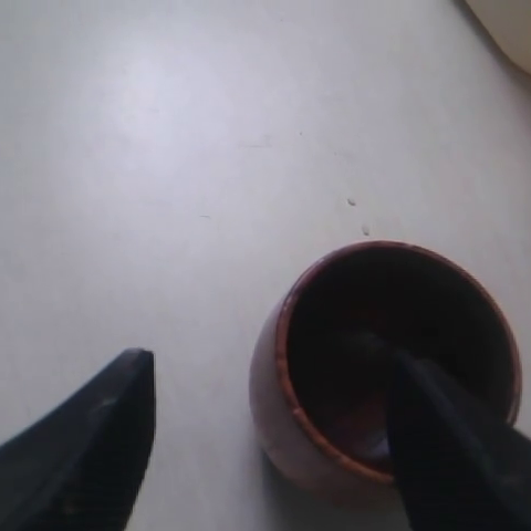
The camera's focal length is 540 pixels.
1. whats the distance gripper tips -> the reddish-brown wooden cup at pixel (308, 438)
2.3 centimeters
